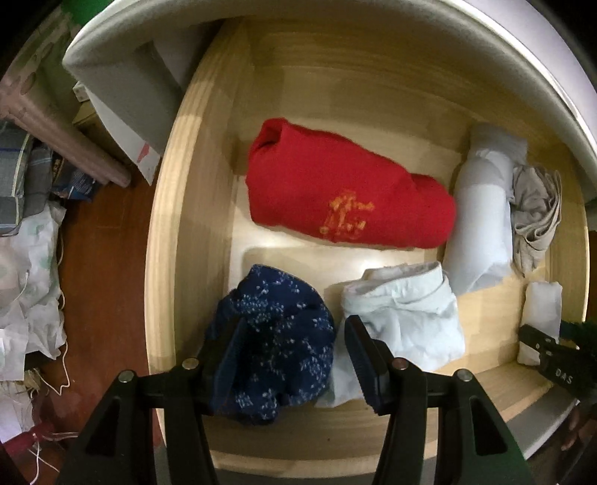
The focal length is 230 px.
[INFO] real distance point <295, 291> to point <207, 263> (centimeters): 5.0
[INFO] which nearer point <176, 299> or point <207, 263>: point <176, 299>
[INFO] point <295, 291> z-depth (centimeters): 12.4
